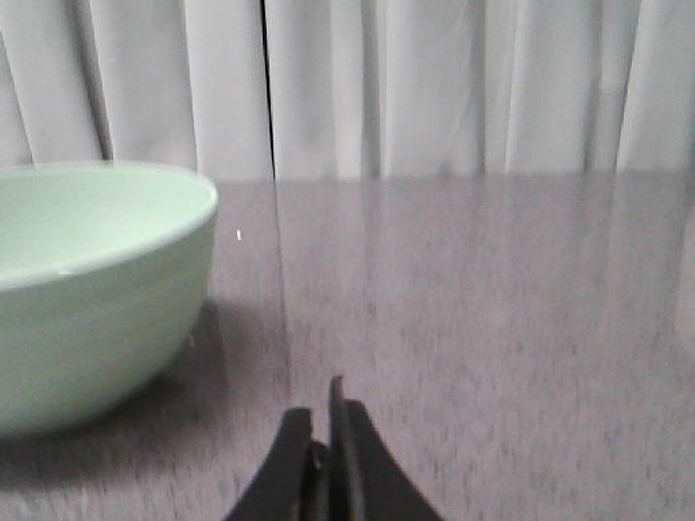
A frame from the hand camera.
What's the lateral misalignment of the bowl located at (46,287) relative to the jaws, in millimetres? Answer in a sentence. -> Seen from the wrist camera, the bowl located at (46,287) is offset from the fingertips by 100 millimetres left.
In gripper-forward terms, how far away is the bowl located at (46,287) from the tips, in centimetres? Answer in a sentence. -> The fingertips would come level with the bowl located at (46,287) after a forward move of 12.4 centimetres.
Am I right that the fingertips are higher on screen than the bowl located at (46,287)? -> No.
